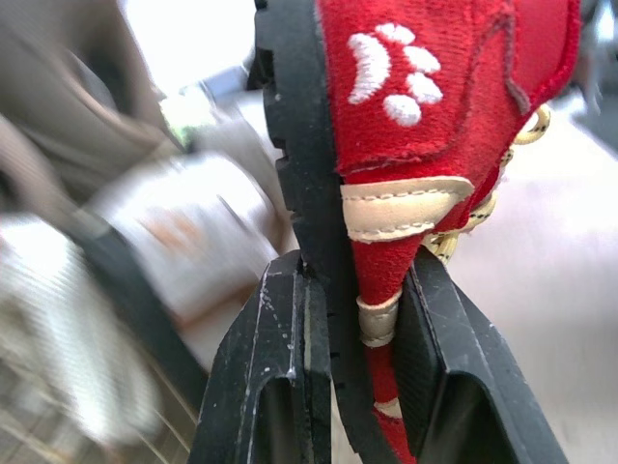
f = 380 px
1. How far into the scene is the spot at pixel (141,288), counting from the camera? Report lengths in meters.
approximately 0.112 meters
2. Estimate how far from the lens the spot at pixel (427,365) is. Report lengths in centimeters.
approximately 6.2 centimeters
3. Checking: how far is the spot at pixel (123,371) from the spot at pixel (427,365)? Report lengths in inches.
approximately 3.8 inches
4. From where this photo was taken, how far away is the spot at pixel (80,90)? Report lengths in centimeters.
approximately 14.6 centimeters
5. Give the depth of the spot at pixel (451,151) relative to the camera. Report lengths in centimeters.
approximately 6.2 centimeters
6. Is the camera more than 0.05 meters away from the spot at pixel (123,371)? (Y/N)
Y
